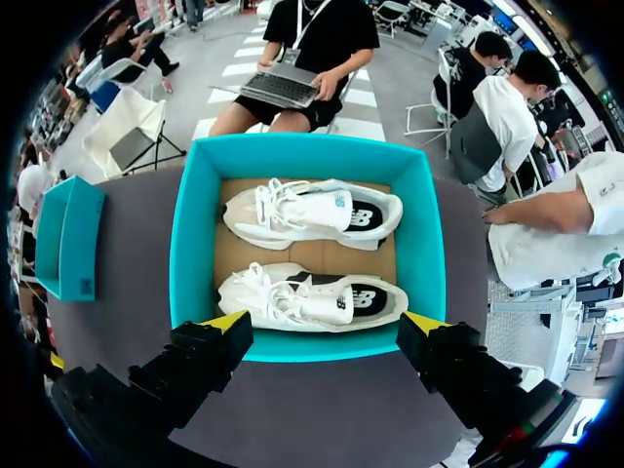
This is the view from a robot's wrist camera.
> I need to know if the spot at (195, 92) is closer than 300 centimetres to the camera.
yes
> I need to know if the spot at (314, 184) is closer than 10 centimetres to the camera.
no
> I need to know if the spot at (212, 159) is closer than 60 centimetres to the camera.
yes
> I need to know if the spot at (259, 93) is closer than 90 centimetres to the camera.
yes
